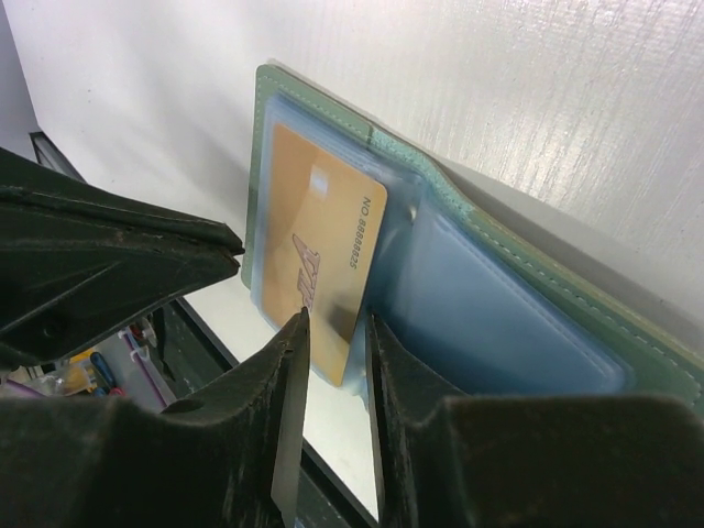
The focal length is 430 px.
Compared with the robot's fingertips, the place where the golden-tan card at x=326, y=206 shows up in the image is higher.
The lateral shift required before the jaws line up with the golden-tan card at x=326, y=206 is 3 millimetres left.
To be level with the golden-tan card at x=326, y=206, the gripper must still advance 24 millimetres.
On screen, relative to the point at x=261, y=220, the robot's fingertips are lower.
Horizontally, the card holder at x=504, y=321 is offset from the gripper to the right.
